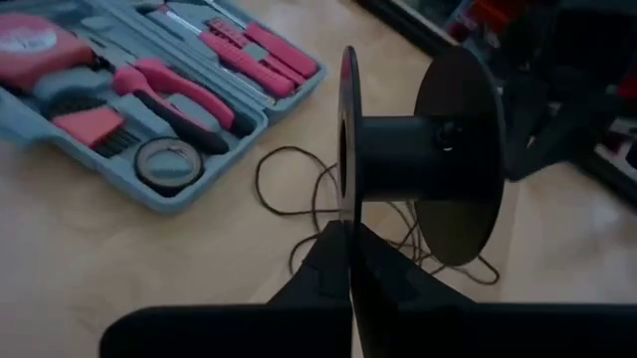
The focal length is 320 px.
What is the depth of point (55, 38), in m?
0.23
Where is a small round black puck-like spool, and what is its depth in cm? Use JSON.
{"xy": [169, 179], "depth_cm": 21.4}
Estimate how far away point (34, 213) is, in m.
0.19
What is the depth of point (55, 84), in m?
0.22
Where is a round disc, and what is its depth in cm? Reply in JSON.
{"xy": [452, 222], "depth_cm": 11.3}
